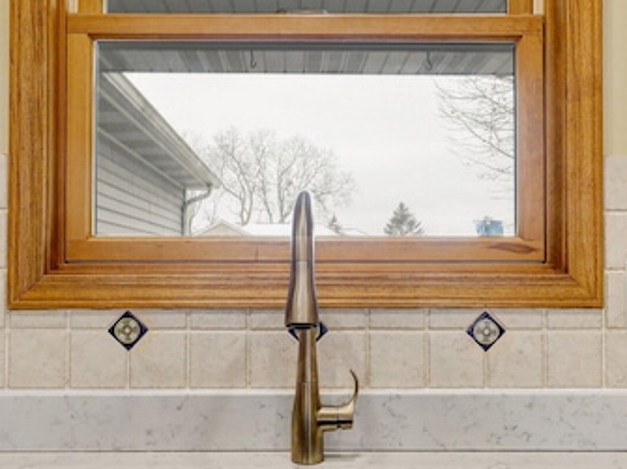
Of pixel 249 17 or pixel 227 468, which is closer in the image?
pixel 227 468

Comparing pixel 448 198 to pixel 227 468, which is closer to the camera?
pixel 227 468

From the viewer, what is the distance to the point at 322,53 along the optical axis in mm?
1397

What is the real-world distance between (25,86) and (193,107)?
0.32 meters

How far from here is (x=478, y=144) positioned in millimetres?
1395

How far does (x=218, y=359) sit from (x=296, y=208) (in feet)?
1.03

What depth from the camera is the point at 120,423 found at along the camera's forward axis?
1197 mm

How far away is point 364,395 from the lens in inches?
47.3

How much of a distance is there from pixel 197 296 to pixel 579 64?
2.53ft

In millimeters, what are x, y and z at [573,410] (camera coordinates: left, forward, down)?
(-438, 1198, 297)

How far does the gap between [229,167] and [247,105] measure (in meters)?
0.13

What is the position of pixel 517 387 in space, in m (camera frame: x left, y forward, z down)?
(-0.35, 1.22, 0.26)

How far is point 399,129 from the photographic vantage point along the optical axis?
1418mm

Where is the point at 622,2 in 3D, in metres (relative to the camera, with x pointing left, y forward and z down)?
(-0.54, 1.26, -0.41)

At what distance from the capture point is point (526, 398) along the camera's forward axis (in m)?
1.20

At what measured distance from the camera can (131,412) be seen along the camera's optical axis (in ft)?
3.93

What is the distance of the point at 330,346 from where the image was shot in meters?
1.23

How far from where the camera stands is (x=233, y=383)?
122 cm

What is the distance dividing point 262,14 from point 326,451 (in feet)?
2.60

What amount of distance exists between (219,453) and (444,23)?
0.86 m
